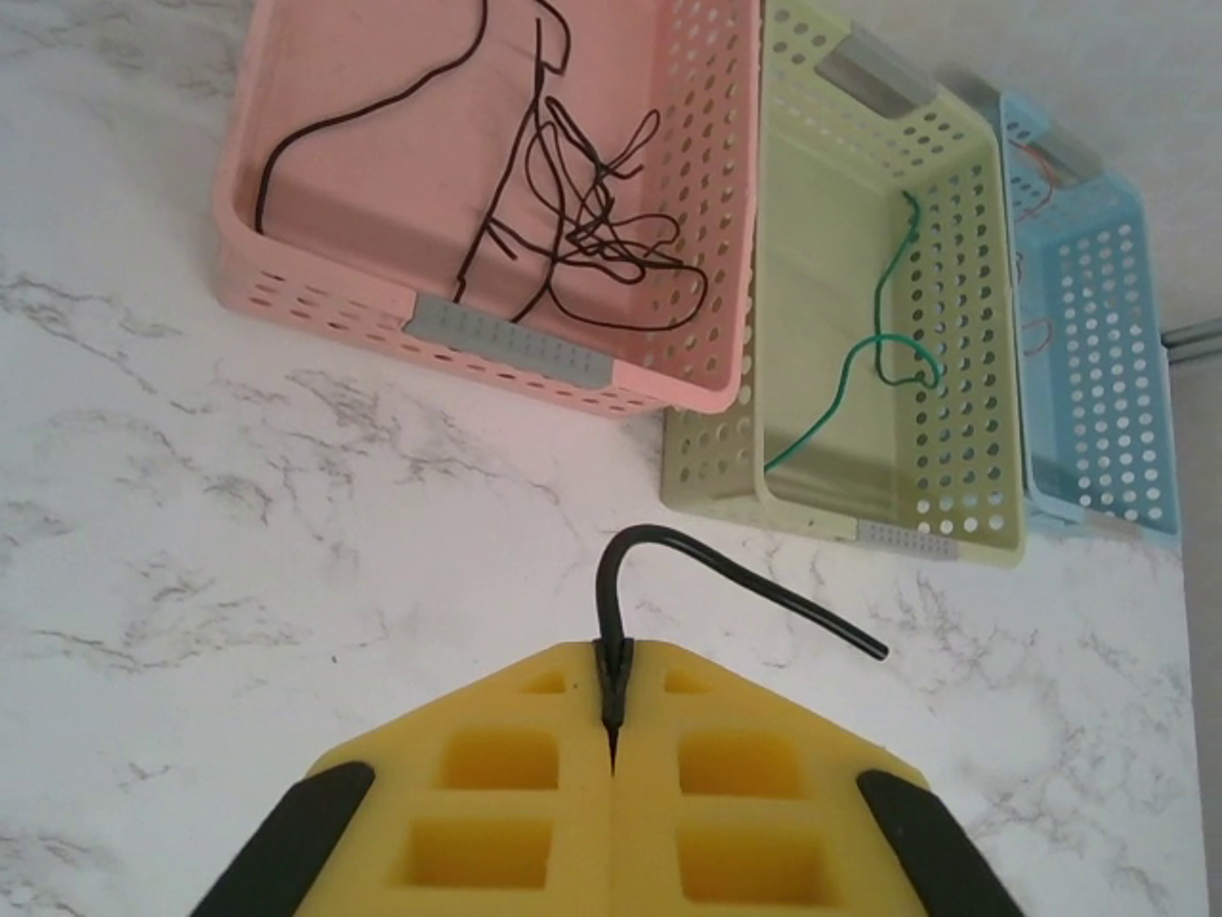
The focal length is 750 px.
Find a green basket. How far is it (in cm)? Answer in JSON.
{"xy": [913, 472], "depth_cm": 48.8}
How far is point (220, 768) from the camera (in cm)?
26.7
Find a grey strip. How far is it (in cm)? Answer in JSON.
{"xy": [447, 323], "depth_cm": 25.5}
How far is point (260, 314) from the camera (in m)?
0.291
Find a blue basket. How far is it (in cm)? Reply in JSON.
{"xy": [1093, 367], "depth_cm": 60.6}
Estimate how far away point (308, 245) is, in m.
0.311
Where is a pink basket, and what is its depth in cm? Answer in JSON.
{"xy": [379, 199], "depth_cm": 33.2}
